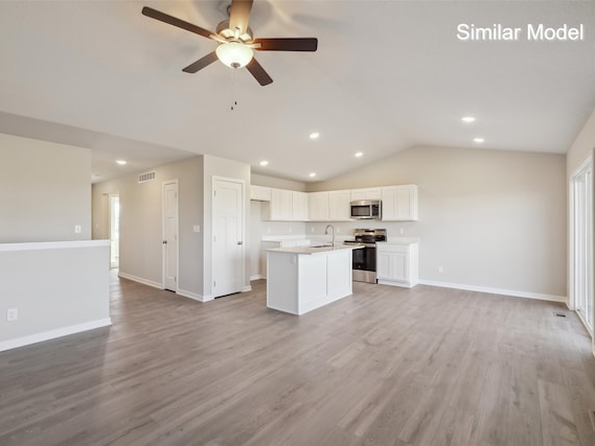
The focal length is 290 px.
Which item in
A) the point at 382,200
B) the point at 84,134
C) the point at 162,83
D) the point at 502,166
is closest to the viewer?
the point at 162,83

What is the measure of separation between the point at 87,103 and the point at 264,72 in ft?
7.19

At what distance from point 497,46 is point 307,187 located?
6348mm

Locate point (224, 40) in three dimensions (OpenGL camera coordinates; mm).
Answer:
(-525, 1313, -2074)

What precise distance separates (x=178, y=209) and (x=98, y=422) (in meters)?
4.02

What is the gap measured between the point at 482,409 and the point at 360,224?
5.39 m

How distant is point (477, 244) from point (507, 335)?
2599 mm

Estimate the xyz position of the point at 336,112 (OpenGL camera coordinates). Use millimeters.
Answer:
(596, 1711, -4497)

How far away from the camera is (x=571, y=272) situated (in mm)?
4673

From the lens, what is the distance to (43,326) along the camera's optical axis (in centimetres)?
336

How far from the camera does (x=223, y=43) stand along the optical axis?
2107 millimetres

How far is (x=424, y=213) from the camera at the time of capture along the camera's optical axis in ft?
21.0

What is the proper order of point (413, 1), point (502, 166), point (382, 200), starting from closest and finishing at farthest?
point (413, 1), point (502, 166), point (382, 200)

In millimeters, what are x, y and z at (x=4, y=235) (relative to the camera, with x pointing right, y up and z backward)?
(-3837, -164, -3731)

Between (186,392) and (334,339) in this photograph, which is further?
(334,339)

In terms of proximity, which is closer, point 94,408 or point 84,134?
point 94,408

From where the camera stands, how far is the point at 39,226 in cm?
402

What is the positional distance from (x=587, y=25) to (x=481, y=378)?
272 cm

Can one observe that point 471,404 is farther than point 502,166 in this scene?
No

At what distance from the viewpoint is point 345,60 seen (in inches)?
121

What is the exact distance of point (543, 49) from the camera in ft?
7.14

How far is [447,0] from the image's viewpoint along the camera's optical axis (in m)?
1.94

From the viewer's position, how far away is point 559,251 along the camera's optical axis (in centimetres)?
507
